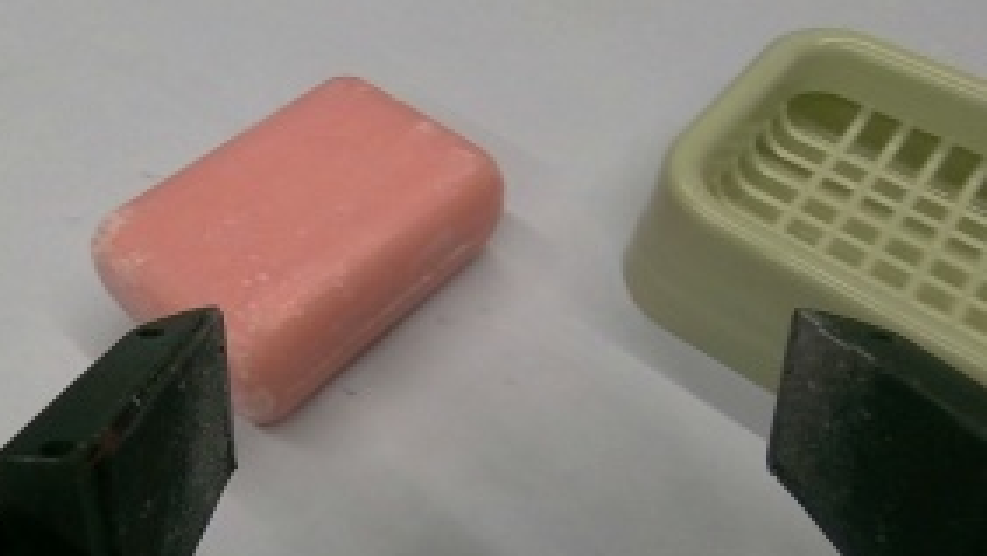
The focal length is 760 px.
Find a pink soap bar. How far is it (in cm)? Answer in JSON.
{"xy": [309, 232], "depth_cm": 15.2}
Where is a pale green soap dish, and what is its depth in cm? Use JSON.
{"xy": [887, 197], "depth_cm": 18.2}
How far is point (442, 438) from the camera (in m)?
0.157
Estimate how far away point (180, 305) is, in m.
0.145
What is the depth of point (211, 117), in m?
0.216
